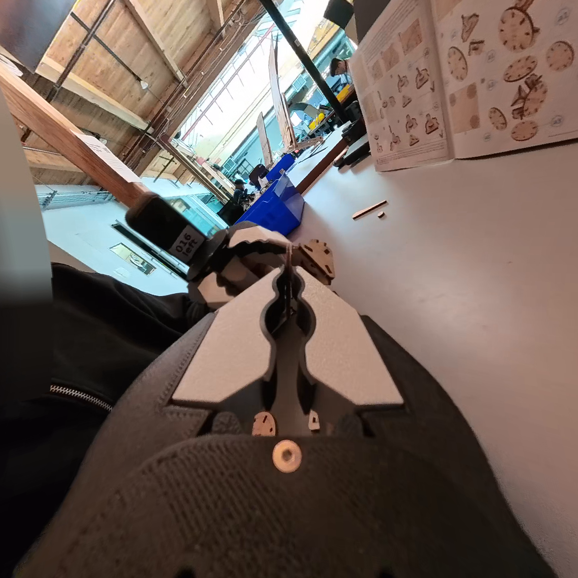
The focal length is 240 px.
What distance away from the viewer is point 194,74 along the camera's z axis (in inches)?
192.66

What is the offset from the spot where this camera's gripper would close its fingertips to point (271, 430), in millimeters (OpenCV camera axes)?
(-15, 135, 54)

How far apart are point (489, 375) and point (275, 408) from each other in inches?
6.60

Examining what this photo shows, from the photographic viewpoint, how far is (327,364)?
0.245ft

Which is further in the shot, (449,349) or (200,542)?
(449,349)

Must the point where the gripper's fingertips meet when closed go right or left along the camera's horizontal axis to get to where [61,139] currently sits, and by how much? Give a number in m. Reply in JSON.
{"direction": "left", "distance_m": 1.531}

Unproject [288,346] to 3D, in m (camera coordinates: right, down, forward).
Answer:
(0.000, 0.066, 0.278)

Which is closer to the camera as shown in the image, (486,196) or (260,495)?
(260,495)

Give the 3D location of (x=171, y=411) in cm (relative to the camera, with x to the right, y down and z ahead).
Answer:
(-3.0, 3.1, 6.2)

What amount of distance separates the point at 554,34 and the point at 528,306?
18.4 centimetres

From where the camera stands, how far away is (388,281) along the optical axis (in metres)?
0.224

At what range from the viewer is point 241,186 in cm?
393.3

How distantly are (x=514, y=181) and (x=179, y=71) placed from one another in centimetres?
662.4

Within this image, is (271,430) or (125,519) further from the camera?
(271,430)

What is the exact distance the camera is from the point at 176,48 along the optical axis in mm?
4287

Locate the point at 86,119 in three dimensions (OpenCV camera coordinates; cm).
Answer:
(-321.2, -267.8, 384.2)

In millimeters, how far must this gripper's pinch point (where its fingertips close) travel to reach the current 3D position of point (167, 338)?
311

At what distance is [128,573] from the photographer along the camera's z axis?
37mm

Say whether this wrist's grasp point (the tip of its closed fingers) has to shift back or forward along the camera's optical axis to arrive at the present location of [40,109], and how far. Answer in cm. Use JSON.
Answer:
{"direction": "forward", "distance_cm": 139.6}

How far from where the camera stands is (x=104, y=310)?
348 millimetres

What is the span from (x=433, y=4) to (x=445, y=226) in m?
0.205

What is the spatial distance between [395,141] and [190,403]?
42.2 cm

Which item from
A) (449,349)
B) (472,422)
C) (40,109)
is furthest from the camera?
(40,109)

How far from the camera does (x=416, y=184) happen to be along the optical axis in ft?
1.007

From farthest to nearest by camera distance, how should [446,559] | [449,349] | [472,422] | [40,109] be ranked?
[40,109], [449,349], [472,422], [446,559]

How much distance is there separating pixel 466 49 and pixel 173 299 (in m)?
0.522

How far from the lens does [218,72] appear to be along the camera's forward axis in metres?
4.915
